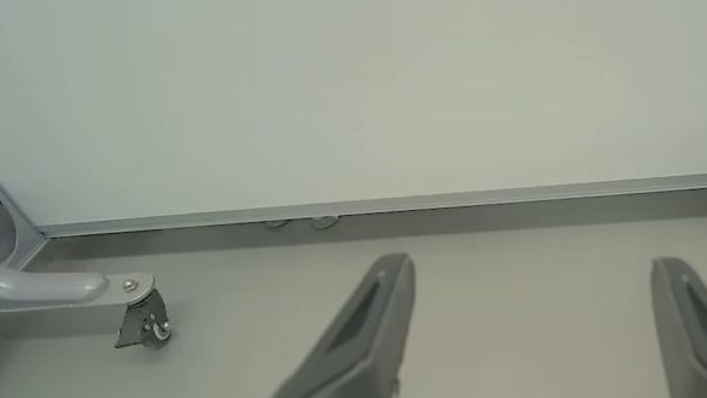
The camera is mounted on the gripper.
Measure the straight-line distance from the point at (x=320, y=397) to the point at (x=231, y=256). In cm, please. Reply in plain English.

Straight line: 79.3 centimeters.

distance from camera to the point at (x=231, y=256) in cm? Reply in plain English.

That's 85.6 centimeters.

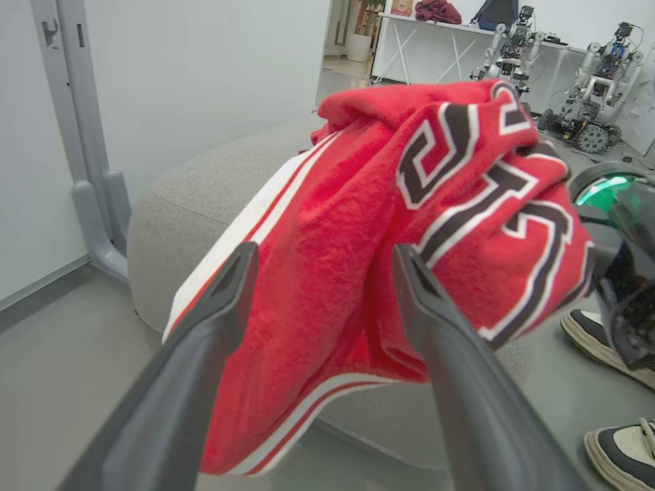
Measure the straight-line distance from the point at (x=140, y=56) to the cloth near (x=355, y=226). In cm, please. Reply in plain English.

Straight line: 72.7 centimeters.

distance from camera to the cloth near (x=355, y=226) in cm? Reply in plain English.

That's 10.8 centimeters.

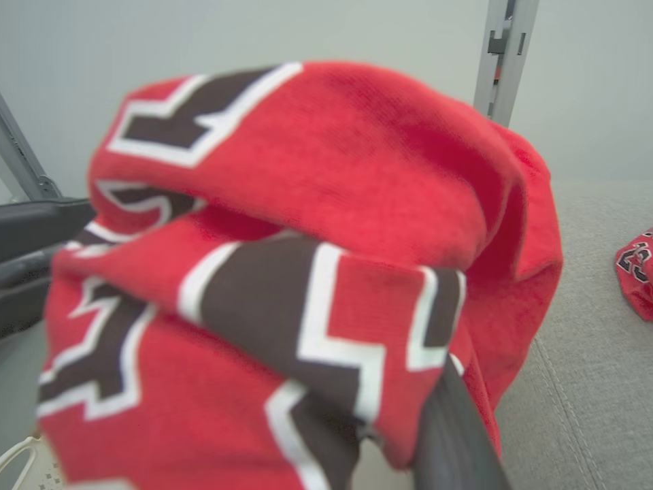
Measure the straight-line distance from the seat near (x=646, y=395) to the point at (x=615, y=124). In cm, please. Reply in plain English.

Straight line: 63.6 centimeters.

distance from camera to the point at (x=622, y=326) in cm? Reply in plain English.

That's 22.8 centimeters.

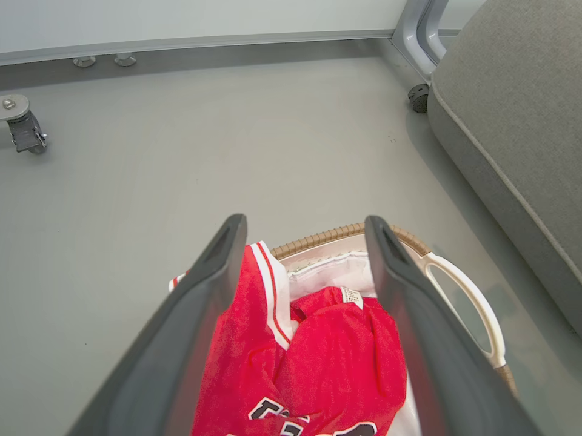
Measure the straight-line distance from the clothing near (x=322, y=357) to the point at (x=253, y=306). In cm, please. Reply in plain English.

Straight line: 10.8 centimeters.

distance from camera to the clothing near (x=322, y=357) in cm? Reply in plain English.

That's 30.2 centimeters.

